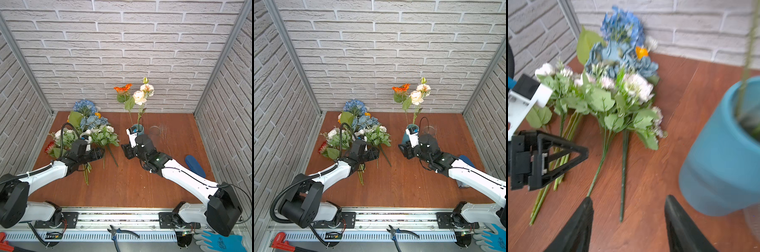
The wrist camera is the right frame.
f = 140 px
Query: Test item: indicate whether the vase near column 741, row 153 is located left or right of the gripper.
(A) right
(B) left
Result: (A)
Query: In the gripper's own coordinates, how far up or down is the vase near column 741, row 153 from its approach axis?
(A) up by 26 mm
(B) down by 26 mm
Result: (A)
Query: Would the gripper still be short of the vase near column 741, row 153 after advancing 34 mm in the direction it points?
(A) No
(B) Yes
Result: (A)
